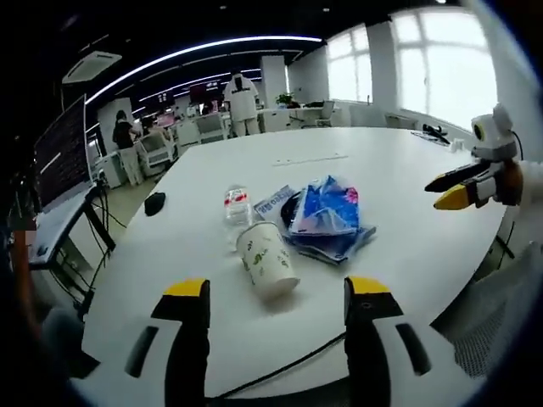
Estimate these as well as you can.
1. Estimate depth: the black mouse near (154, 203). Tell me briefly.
In camera coordinates, the black mouse near (154, 203) has a depth of 0.410m.
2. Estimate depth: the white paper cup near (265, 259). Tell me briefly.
In camera coordinates, the white paper cup near (265, 259) has a depth of 0.197m.
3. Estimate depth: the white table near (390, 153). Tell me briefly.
In camera coordinates, the white table near (390, 153) has a depth of 0.660m.
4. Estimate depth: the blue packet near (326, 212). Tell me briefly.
In camera coordinates, the blue packet near (326, 212) has a depth of 0.240m.
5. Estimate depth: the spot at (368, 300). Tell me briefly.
In camera coordinates, the spot at (368, 300) has a depth of 0.078m.
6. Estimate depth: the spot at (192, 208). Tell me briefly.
In camera coordinates, the spot at (192, 208) has a depth of 0.414m.
